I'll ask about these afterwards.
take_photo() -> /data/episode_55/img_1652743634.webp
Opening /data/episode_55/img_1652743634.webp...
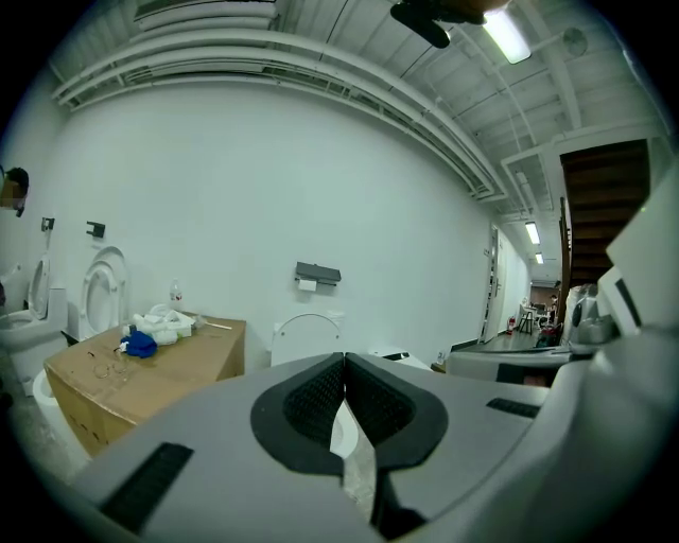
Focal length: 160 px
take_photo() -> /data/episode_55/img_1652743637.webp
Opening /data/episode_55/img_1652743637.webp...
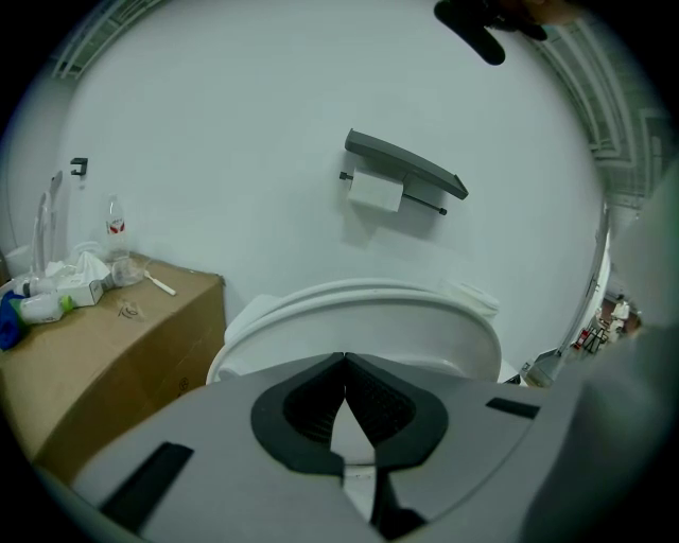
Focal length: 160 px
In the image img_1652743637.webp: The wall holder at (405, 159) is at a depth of 10.4 inches.
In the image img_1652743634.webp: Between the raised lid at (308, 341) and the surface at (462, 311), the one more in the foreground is the raised lid at (308, 341).
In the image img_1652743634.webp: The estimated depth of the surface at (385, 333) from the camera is 50.2 inches.
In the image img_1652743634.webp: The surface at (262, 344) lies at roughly 36.9 inches from the camera.
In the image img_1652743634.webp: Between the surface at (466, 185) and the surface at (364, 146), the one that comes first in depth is the surface at (364, 146).
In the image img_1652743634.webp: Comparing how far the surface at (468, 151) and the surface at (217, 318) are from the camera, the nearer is the surface at (217, 318).
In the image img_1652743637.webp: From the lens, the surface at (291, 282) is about 16.3 inches away.
